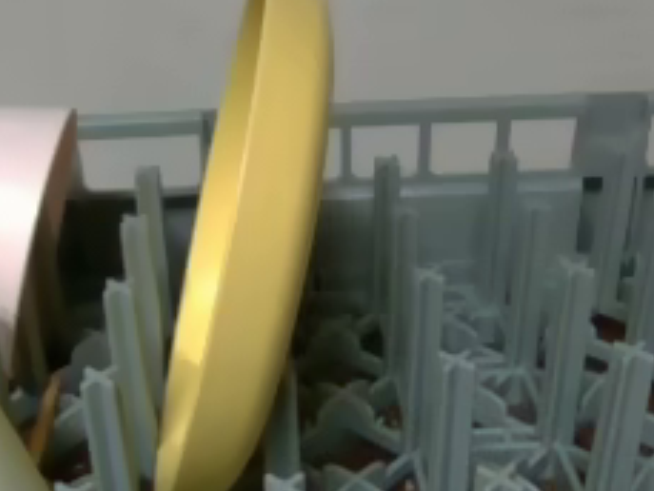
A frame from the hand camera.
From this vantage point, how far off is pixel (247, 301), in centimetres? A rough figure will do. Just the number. 23
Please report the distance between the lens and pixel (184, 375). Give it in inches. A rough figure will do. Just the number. 14
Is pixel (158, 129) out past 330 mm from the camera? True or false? true
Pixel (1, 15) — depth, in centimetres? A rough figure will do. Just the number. 57
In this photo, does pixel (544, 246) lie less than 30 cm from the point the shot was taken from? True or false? false
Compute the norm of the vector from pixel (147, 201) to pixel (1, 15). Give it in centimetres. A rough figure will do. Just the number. 24
